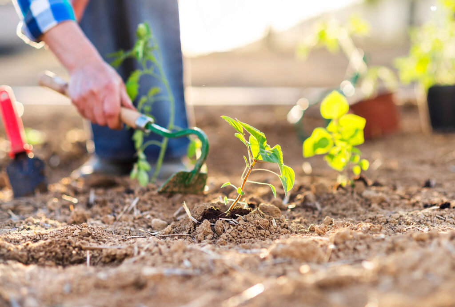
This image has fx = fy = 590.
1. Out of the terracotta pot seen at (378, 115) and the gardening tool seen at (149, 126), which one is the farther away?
terracotta pot
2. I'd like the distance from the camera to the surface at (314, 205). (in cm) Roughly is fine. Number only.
94
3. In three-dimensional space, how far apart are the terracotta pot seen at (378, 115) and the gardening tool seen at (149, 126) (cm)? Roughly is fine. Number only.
73
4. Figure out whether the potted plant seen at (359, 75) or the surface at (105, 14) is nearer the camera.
surface at (105, 14)
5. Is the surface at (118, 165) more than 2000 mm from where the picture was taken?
no
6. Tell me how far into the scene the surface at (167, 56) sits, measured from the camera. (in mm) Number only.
1173
